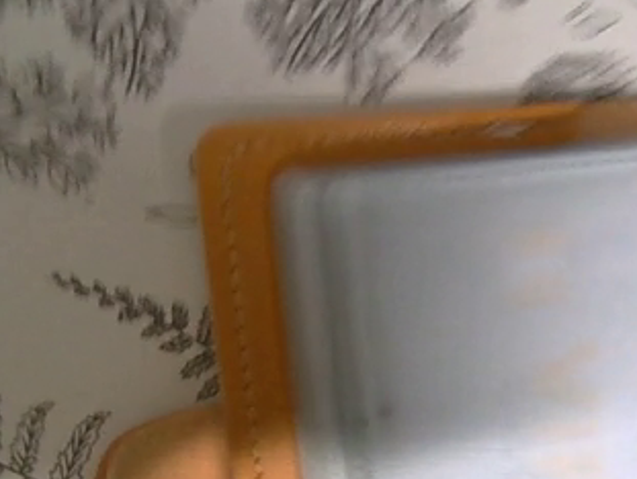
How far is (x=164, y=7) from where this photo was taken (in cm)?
11.5

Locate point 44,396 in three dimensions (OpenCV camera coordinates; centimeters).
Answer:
(-4.0, 2.3, 11.9)

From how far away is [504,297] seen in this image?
12.1 centimetres

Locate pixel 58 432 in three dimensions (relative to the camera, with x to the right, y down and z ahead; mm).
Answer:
(-38, 29, 120)

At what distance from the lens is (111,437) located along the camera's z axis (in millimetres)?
122

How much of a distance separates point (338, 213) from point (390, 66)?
2.4cm

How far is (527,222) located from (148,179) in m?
0.06

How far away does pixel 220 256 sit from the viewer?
0.12 meters

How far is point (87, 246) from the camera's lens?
0.12m

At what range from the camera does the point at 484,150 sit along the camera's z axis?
120mm

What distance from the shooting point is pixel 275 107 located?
0.391ft

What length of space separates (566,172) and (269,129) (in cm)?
4.5

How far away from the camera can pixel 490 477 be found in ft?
0.39

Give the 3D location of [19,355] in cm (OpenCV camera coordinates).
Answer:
(-4.3, 1.7, 11.8)

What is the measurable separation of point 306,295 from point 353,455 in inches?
1.01

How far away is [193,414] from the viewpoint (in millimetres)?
122

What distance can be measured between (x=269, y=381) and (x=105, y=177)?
1.46 inches

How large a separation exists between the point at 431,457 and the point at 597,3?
0.07 metres
